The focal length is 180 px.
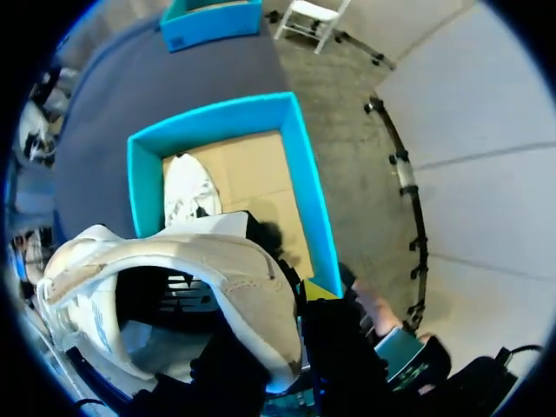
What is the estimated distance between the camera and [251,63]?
0.377 metres

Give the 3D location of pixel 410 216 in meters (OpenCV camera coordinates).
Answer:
(1.106, 0.028, 1.426)

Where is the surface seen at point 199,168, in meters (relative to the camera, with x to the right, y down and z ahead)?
(-0.174, -0.087, 0.313)

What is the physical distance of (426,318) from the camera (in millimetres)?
1374

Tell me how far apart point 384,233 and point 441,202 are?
0.567 meters

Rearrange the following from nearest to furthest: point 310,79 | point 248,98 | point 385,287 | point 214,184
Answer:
point 248,98 → point 214,184 → point 310,79 → point 385,287

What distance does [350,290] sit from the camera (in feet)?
4.092

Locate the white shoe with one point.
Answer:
(235, 261)

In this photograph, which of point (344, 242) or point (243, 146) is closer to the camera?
point (243, 146)

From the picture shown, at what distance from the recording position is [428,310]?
4.461 ft

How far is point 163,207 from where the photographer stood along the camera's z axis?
1.051 ft

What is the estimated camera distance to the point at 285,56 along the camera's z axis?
1169 mm

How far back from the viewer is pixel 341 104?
49.81 inches

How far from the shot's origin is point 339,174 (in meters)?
1.265

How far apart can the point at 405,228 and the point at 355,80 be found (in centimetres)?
145.1

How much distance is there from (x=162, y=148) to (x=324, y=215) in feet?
1.131

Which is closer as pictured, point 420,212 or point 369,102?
point 369,102

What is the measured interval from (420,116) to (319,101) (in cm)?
81.3
